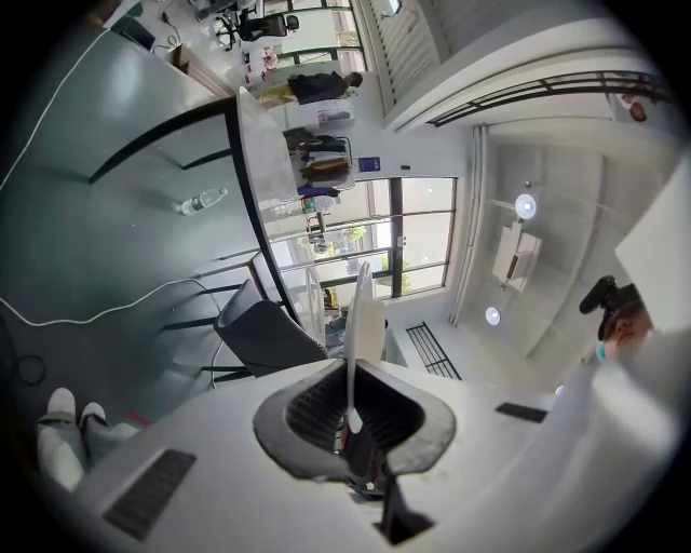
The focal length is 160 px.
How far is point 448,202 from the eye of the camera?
394.6 cm

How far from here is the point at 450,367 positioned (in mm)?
3846

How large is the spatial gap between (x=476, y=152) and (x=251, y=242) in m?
5.138

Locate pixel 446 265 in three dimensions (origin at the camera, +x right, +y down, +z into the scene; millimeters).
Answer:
(3225, -382, 4881)

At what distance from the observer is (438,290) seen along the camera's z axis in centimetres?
505.6

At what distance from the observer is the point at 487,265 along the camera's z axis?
13.418ft

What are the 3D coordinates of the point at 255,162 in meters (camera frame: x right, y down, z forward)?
(-0.251, -0.309, 0.352)

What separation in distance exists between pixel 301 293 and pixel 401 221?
13.127 ft

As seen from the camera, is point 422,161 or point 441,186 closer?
point 422,161

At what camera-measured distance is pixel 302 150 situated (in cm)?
241.2

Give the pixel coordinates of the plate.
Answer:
(363,324)

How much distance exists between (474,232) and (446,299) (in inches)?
95.43

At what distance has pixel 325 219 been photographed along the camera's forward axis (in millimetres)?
3801

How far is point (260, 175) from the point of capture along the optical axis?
0.389m

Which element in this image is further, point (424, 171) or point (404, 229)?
point (404, 229)

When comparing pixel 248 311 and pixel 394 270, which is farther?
pixel 394 270

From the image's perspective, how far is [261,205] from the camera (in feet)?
1.253

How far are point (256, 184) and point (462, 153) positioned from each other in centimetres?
502.5
